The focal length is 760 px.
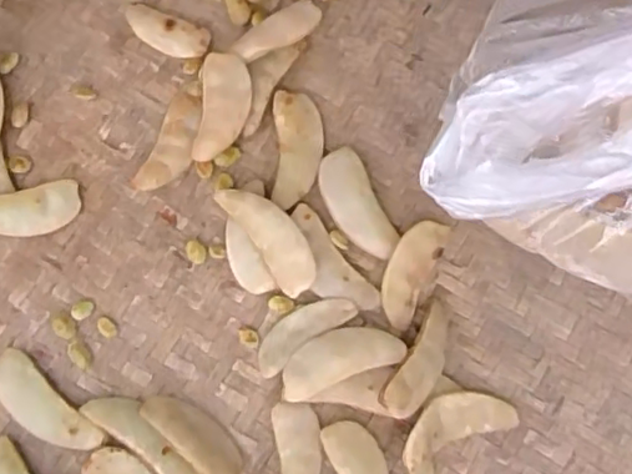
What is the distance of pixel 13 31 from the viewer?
0.449 metres

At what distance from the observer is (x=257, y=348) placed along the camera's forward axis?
41.8 cm

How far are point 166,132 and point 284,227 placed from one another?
0.089 meters

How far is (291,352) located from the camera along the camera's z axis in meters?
0.407

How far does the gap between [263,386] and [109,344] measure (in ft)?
0.288

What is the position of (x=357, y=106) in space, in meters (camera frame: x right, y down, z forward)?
(0.024, -0.076, 0.443)

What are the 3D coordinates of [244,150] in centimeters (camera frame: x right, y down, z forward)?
(-4.1, -5.0, 43.5)

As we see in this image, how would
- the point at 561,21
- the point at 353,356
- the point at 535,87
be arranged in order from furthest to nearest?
the point at 353,356 → the point at 561,21 → the point at 535,87

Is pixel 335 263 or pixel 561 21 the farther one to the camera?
pixel 335 263

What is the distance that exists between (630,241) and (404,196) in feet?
0.669

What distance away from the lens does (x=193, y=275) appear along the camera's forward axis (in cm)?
42.2

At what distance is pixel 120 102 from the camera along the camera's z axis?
0.437 meters

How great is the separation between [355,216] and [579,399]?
156mm

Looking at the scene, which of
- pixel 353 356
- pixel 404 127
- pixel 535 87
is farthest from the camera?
pixel 404 127

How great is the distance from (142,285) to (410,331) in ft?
0.492

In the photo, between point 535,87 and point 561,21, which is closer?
point 535,87

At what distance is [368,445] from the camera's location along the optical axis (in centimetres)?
40.4

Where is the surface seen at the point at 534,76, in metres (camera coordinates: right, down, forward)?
(0.046, -0.034, 0.163)

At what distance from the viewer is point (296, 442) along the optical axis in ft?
1.328

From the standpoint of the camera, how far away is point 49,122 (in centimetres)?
43.5

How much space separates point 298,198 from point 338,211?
0.078ft

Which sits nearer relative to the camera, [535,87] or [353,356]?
[535,87]

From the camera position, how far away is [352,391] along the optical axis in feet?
1.319
